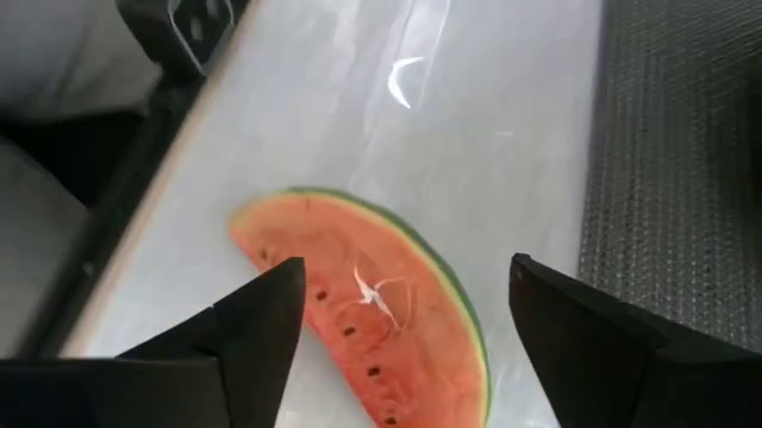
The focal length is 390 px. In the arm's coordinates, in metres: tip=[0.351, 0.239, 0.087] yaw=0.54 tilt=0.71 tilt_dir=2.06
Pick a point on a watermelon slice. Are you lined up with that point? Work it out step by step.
Watermelon slice: pixel (370, 302)
Going straight down, the gripper lands at: (395, 305)
Gap right in the image ≈ -0.011 m
Gap up in the image ≈ 0.002 m
Image right, in the arm's axes = (cos(yaw), sin(yaw)) = (cos(0.54), sin(0.54)) = (0.858, 0.514)
Image up, in the arm's axes = (-sin(yaw), cos(yaw)) = (-0.514, 0.858)
Move = gap right * image right + gap up * image up = -0.011 * (0.858, 0.514) + 0.002 * (-0.514, 0.858) = (-0.010, -0.004) m
New position = tip + move = (0.351, 0.239) + (-0.010, -0.004) = (0.341, 0.235) m
Length of the move = sqrt((-0.010)^2 + (-0.004)^2) = 0.011 m
Lined up (within 0.02 m)? 0.011 < 0.02, so yes
